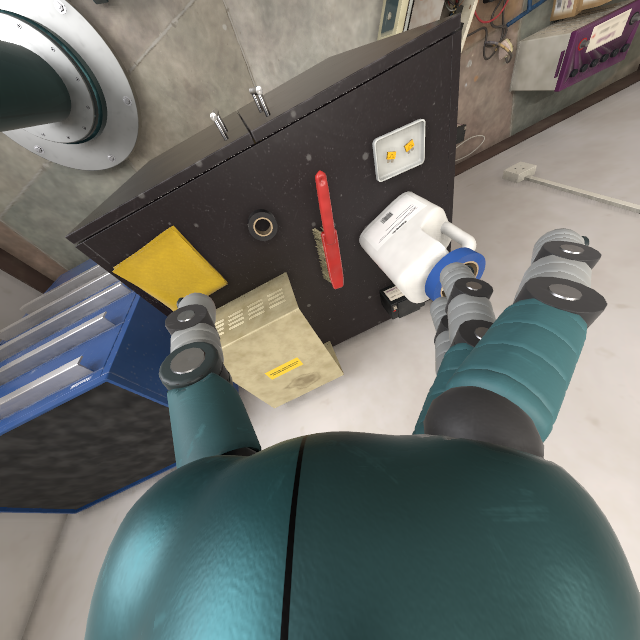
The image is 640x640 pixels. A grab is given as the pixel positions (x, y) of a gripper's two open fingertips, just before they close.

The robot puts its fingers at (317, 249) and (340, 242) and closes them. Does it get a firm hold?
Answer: Yes

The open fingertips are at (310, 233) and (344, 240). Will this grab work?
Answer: Yes

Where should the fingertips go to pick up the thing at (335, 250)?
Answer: [[316, 240], [339, 232]]

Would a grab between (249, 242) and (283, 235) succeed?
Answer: No

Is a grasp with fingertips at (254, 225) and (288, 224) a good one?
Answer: No

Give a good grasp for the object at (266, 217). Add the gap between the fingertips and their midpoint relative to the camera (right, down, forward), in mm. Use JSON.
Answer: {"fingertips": [[244, 228], [280, 219]], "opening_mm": 81, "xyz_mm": [-127, -211, 523]}

